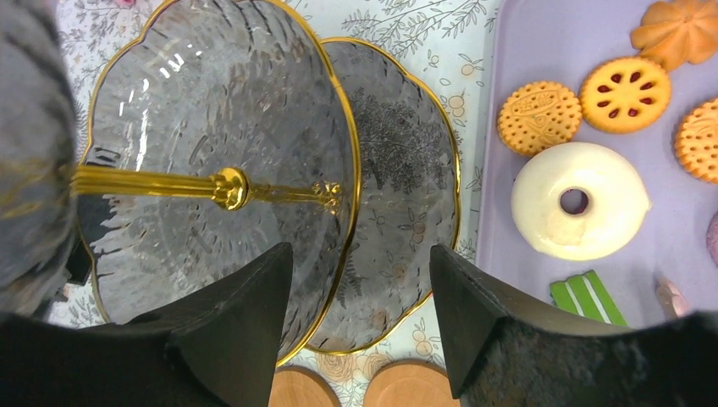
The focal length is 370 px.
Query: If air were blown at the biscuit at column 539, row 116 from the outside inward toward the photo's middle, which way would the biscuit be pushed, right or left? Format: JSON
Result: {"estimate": "left"}
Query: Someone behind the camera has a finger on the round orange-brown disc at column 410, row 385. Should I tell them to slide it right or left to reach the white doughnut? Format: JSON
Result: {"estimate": "right"}
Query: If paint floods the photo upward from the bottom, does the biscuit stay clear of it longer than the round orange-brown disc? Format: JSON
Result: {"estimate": "yes"}
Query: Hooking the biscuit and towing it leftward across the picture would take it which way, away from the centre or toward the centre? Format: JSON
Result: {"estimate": "toward the centre"}
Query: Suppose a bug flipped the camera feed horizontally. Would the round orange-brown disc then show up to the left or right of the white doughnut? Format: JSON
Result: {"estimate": "right"}
